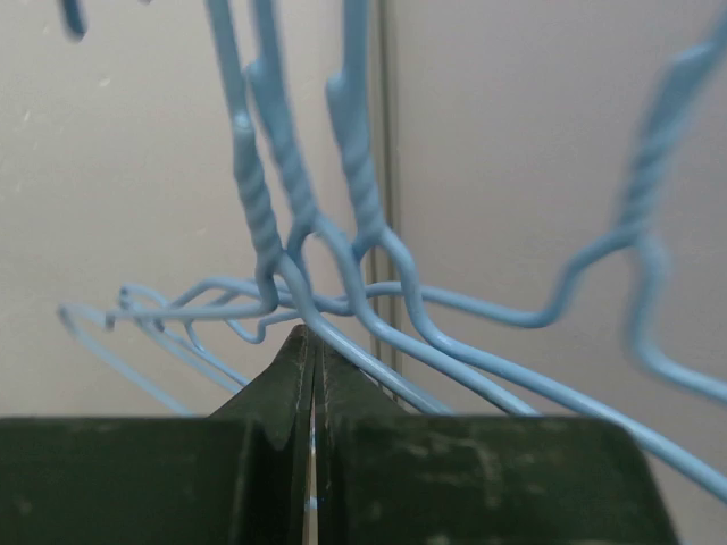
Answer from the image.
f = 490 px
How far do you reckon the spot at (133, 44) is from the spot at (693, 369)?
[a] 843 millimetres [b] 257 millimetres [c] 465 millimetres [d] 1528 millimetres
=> [c] 465 millimetres
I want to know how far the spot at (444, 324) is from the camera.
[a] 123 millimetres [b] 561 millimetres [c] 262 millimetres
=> [b] 561 millimetres
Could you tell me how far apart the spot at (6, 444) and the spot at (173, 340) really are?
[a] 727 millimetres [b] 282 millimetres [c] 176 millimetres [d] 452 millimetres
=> [d] 452 millimetres
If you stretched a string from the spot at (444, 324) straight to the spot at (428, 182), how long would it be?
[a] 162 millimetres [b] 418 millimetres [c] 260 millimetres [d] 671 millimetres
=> [a] 162 millimetres
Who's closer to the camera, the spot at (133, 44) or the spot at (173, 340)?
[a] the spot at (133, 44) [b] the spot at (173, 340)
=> [a] the spot at (133, 44)
